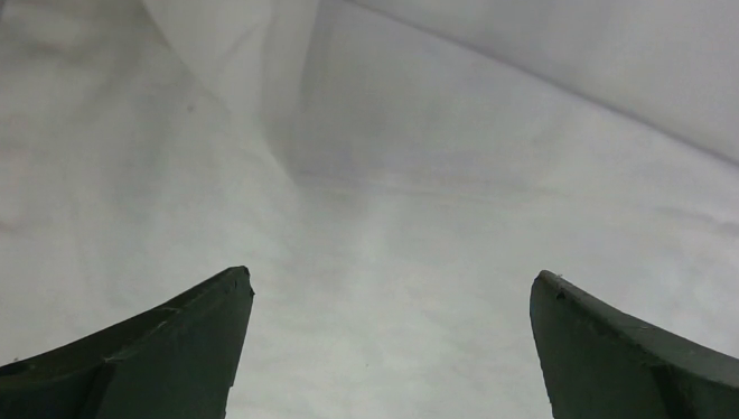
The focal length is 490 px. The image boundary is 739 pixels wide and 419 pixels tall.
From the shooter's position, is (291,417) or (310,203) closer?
(310,203)

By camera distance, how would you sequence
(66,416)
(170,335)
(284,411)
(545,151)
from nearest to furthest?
(66,416)
(170,335)
(545,151)
(284,411)

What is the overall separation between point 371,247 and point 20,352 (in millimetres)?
146

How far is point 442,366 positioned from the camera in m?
0.24

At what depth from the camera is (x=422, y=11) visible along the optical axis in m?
0.17

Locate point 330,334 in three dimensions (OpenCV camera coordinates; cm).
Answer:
(-1.8, 5.7, 22.0)

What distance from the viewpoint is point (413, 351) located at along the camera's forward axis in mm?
233

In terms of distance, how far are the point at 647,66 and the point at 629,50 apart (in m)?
0.01

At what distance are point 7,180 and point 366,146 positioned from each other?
127 mm

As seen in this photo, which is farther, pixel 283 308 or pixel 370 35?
pixel 283 308

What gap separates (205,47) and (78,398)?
0.416ft

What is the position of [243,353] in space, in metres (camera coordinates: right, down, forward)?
(-0.056, 0.064, 0.215)

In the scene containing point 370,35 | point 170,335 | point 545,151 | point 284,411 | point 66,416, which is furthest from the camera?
point 284,411

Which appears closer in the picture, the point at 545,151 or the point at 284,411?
the point at 545,151

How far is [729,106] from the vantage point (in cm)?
21.7

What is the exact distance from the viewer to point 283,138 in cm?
18.3

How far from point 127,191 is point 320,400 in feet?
0.43

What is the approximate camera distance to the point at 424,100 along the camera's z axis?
0.19 metres

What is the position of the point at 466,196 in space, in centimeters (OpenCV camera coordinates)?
(4.2, -0.6, 20.7)

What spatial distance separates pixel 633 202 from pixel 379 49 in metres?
0.14

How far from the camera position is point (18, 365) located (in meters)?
0.08

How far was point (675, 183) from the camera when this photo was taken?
0.746 feet

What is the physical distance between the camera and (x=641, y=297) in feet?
0.82
